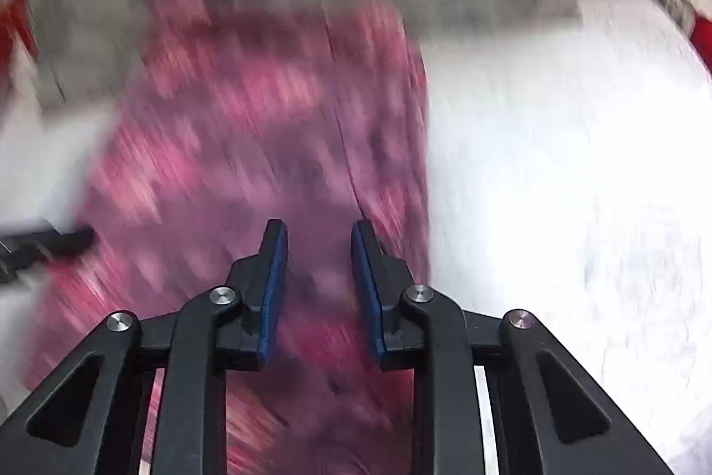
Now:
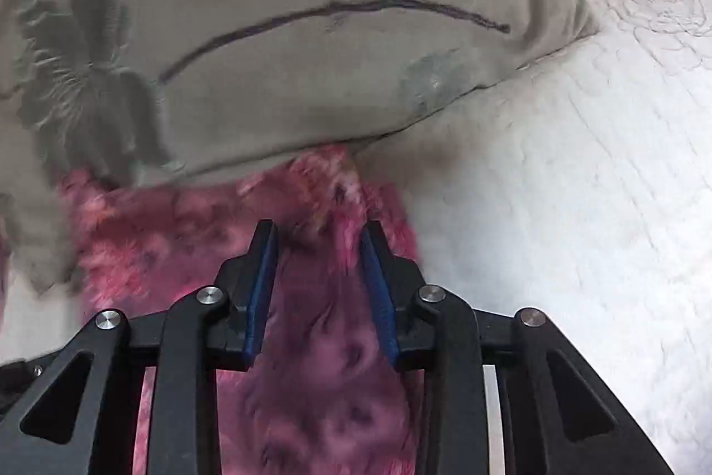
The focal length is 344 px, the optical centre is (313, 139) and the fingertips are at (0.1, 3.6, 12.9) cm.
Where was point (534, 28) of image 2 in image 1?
[533, 3]
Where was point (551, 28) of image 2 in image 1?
[545, 7]
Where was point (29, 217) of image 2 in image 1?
[87, 31]
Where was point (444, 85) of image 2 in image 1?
[467, 11]
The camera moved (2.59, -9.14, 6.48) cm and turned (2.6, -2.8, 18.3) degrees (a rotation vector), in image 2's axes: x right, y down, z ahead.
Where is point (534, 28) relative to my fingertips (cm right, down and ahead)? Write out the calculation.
Same point in image 1: (533, 3)
Lens distortion: too large to triangulate
Estimated depth ≈ 14.7 cm
Right of the camera ≈ 11.7 cm
Down from the camera ≈ -5.9 cm
Offset = (right, down, depth) − fingertips = (11.7, -5.9, 14.7) − (0.1, 3.6, 12.9) = (11.6, -9.5, 1.8) cm
Would the fingertips close on that exact spot? no
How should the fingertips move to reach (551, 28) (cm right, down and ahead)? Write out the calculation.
Same point in image 1: (545, 7)
Lens distortion: too large to triangulate
Estimated depth ≈ 14.7 cm
Right of the camera ≈ 13.0 cm
Down from the camera ≈ -6.0 cm
Offset = (right, down, depth) − fingertips = (13.0, -6.0, 14.7) − (0.1, 3.6, 12.9) = (12.9, -9.6, 1.8) cm
Would the fingertips close on that exact spot? no
